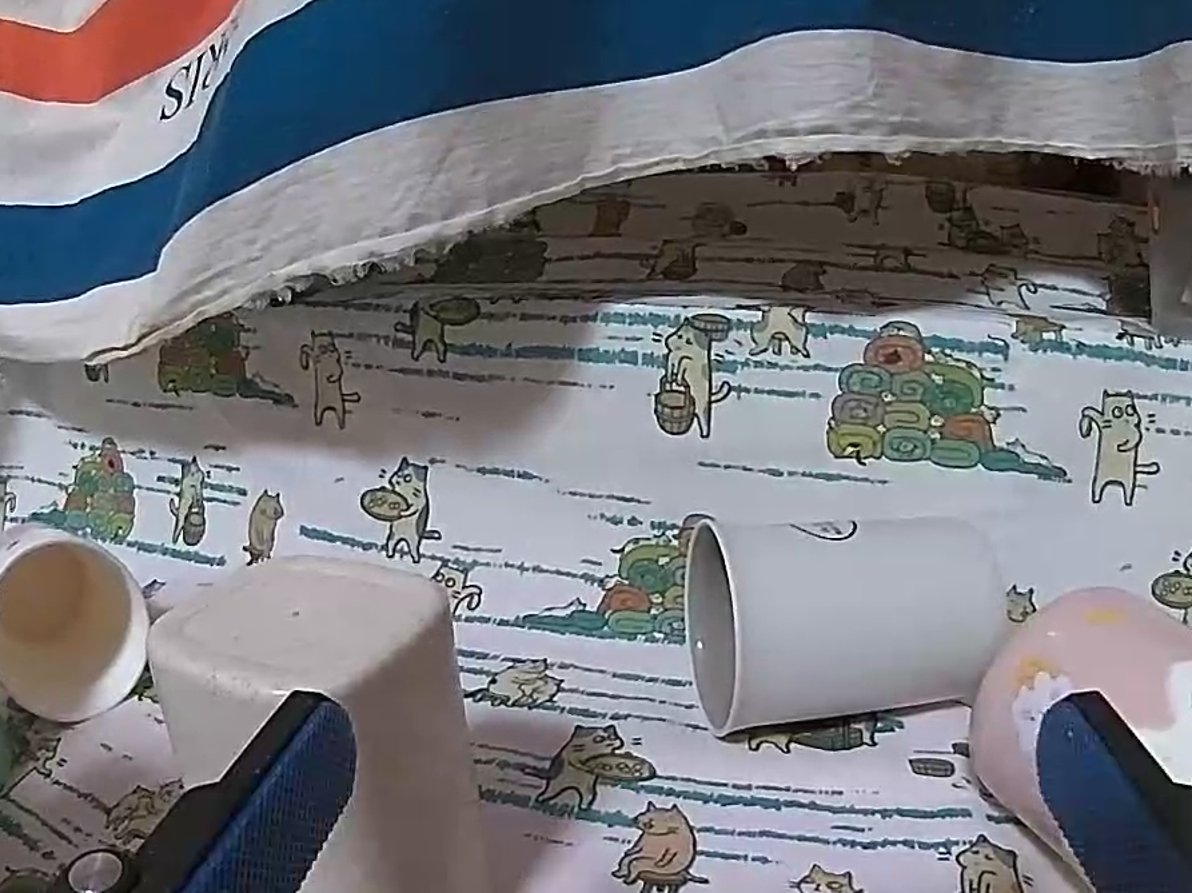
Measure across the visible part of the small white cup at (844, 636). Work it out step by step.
Real size: about 7.1 cm
Opposite edges: (843, 522), (846, 714)
Size in the image = sqrt((846 - 843)^2 + (714 - 522)^2) = 192 px
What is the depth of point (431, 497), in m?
0.405
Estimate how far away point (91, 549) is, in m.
0.266
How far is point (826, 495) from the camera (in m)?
0.367
